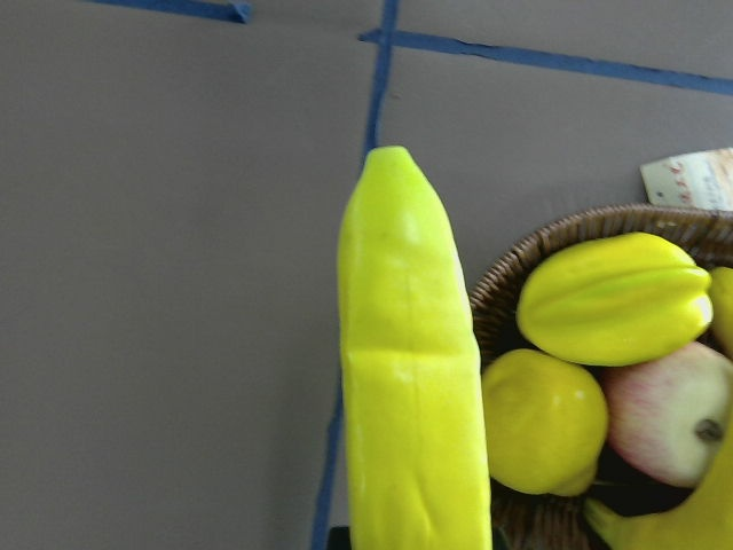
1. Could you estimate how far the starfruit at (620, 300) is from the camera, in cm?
27.6 centimeters
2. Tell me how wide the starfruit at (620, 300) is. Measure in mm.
72 millimeters
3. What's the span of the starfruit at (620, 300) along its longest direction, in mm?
102 millimeters
